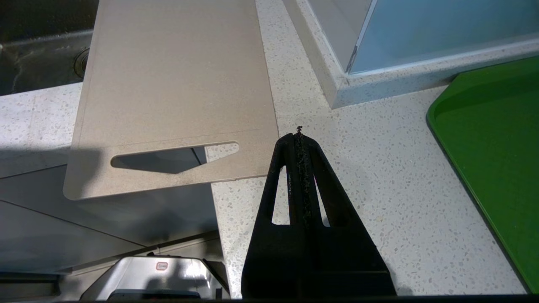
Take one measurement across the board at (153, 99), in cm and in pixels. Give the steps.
Real span ≈ 25.5 cm
Endpoints: (80, 99), (272, 99)
Apparent span = 272 - 80 = 192 px
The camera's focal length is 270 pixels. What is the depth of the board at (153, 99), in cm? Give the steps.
Depth = focal length * real span / apparent span = 270 * 25.5 / 192 = 35.9 cm
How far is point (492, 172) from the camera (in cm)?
31.5
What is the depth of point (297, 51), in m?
0.398
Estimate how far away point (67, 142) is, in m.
0.333
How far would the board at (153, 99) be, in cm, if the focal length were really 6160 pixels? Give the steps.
Depth = focal length * real span / apparent span = 6160 * 25.5 / 192 = 818.1 cm
